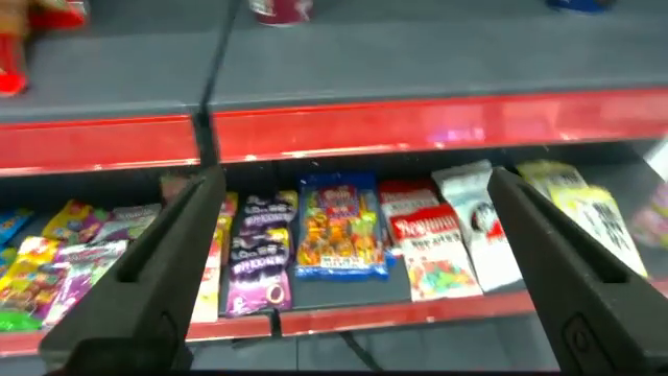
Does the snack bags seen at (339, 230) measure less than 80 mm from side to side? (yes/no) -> No
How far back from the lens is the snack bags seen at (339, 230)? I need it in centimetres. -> 62.8 cm
